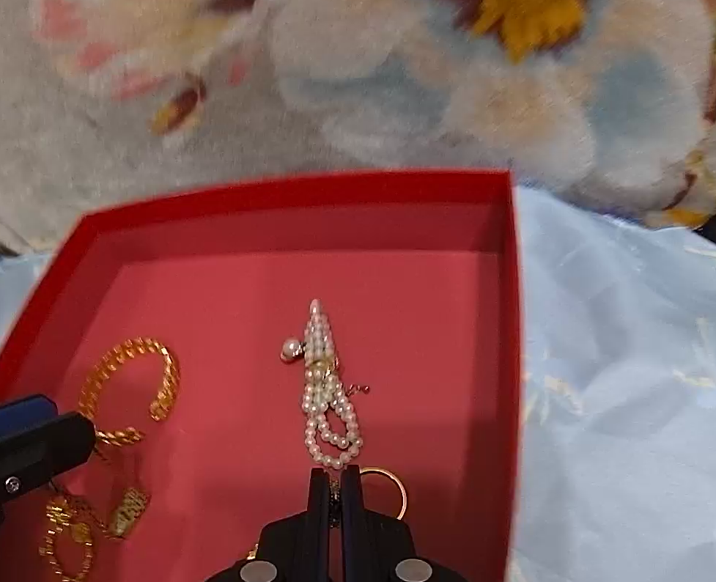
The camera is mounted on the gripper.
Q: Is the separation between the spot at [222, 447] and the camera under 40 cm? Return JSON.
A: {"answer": true}
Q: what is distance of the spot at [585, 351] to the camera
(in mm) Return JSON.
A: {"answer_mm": 175}
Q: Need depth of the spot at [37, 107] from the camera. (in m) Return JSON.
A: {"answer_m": 0.243}
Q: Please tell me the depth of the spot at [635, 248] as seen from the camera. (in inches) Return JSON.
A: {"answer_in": 8.2}
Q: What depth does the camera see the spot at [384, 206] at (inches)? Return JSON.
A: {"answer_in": 8.0}
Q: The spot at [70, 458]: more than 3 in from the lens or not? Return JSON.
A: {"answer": true}
